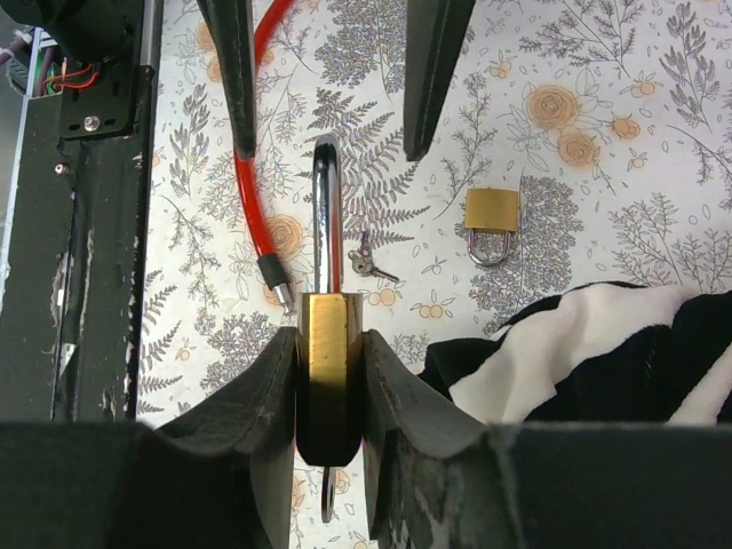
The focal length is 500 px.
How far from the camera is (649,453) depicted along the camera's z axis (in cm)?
3.4

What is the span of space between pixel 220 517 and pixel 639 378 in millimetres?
249

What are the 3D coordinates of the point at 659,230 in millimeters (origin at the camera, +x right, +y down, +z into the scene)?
(208, -31, 364)

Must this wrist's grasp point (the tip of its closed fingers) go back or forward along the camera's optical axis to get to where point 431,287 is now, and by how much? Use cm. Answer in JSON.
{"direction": "forward", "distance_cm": 22.0}

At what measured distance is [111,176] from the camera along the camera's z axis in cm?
41.9

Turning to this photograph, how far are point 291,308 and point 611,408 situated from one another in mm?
218

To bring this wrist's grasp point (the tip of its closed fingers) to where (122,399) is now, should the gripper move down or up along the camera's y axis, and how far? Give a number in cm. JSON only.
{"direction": "down", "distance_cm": 7.6}

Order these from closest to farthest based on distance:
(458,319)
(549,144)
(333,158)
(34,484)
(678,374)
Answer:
(34,484) < (333,158) < (678,374) < (458,319) < (549,144)

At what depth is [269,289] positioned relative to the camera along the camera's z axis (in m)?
0.369

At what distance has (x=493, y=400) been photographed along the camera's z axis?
27.4 centimetres

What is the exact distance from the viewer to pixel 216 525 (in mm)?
56

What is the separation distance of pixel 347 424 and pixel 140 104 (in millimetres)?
423

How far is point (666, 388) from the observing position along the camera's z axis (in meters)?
0.245

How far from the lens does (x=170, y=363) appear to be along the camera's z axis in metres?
0.371

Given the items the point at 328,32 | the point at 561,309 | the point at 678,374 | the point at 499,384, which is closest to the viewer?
the point at 678,374

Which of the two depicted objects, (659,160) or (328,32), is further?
(328,32)

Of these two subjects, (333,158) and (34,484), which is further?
(333,158)

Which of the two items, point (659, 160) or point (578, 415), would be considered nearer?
point (578, 415)

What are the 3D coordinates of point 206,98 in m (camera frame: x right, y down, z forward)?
(-0.142, -0.156, 0.431)

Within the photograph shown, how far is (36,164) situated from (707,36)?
1.871 feet

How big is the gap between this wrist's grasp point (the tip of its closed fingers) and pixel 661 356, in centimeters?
18.8

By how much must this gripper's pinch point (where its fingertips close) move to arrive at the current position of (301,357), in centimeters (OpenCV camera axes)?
(-0.5, 0.0, -3.1)

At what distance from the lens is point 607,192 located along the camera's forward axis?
0.375 metres

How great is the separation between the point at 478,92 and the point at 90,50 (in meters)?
0.341

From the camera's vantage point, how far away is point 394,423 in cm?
8.1

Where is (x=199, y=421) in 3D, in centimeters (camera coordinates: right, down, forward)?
(-2.7, 2.4, 7.7)

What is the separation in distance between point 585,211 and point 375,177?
15.7cm
